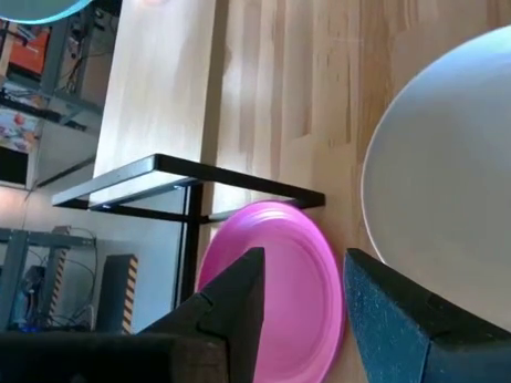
Q1. In the gripper's own frame, where vertically is the magenta plate near x=280, y=278 compared with the gripper's line of pointing?
A1. 0.142m down

Q2. Sideways move to line up with the magenta plate near x=280, y=278, please.
A2. 0.007m left

Q3. Measured only along the gripper's pointing direction, how far away from the fingertips is the magenta plate near x=280, y=278?
A3. 0.220m

